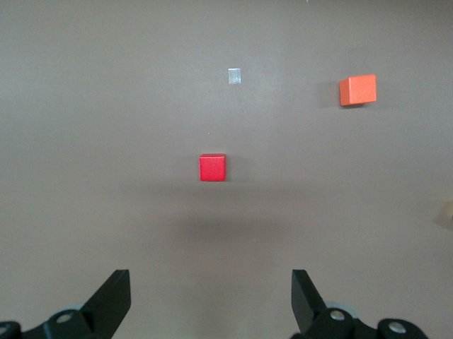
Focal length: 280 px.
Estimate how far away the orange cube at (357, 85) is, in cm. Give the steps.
Physical size ≈ 5.2 cm
Edges: (356, 75), (359, 103)
Apparent size = √((359 - 356)² + (103 - 75)²) = 28 px
Depth = focal length × physical size / apparent size = 280 × 5.2 / 28 = 52.0 cm
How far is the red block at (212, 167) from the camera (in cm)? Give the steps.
Physical size ≈ 5.3 cm
Edges: (212, 154), (212, 181)
Apparent size = 181 - 154 = 27 px
Depth = focal length × physical size / apparent size = 280 × 5.3 / 27 = 55.0 cm
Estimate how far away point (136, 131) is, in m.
0.575
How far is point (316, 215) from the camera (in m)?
0.596
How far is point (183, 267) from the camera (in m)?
0.624
